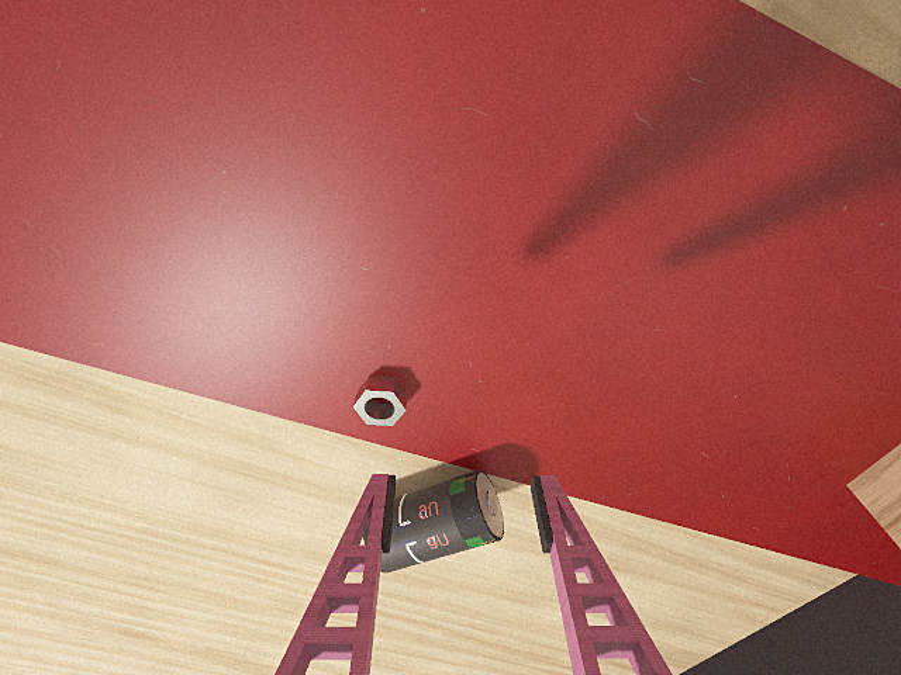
The distance separating the nut from the fingertips is 7.9 cm.
The axial distance from the jaws to the battery is 3.9 cm.
The arm's lateral step to align the jaws with point (134, 640) is 23.1 cm left.
To line up with point (303, 367), the gripper must shift left.
The TCP must translate sideways to align with the battery, by 0.7 cm left.
The forward offset of point (303, 367) from the gripper's fingertips along the tool axis is 7.0 cm.
Distance from the fingertips to point (469, 578): 18.8 cm.
The fingertips would come level with point (134, 640) after a forward move of 7.1 cm.
